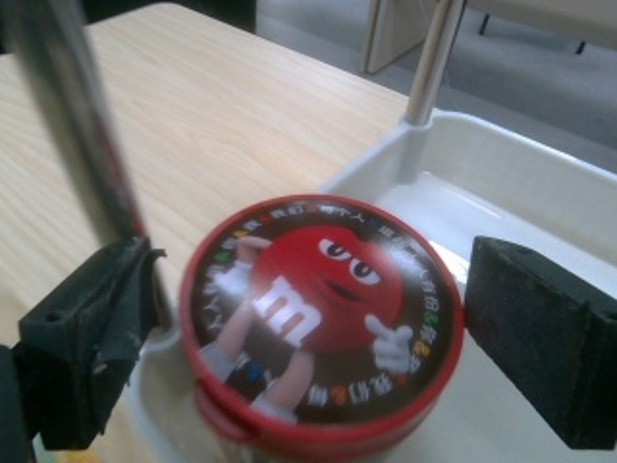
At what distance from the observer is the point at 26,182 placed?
26.9 centimetres

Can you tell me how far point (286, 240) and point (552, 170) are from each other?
16.7 cm

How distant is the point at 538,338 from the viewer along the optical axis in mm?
79

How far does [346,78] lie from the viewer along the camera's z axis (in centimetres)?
39.2

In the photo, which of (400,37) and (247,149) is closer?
(247,149)

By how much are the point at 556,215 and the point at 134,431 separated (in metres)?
0.229

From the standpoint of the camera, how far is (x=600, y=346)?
6.7 cm

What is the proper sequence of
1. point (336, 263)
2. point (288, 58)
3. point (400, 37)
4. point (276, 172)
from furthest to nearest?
point (400, 37) → point (288, 58) → point (276, 172) → point (336, 263)

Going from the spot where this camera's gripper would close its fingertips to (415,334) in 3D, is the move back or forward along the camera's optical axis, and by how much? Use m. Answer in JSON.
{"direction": "back", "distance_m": 0.019}

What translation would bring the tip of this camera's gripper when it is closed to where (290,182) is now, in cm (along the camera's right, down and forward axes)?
(-1.2, -4.1, 17.9)

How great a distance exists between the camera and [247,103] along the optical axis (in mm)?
353

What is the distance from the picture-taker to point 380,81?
5.090ft

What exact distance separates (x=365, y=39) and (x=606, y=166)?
853 mm

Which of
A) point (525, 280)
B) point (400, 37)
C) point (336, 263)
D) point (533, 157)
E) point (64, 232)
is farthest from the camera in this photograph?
point (400, 37)

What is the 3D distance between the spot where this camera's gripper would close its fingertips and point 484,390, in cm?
12.4

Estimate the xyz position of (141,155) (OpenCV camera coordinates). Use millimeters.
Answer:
(-122, -56, 297)

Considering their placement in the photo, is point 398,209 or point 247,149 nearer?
point 398,209

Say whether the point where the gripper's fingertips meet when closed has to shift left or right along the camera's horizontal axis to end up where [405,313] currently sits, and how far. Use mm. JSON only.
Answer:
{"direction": "right", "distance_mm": 23}

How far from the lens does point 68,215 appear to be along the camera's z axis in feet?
0.833

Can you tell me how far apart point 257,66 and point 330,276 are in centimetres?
34.5

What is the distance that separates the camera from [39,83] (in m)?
0.063

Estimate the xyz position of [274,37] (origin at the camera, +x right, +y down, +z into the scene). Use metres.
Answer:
(-0.143, -0.803, 1.725)

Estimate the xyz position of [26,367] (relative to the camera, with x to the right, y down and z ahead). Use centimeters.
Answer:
(-4.3, 2.1, 5.9)

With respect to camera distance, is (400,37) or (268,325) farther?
(400,37)

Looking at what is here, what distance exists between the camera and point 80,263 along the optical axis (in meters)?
0.231

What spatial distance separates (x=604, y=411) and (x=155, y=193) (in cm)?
25.7

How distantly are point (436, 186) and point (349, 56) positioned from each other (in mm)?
1539
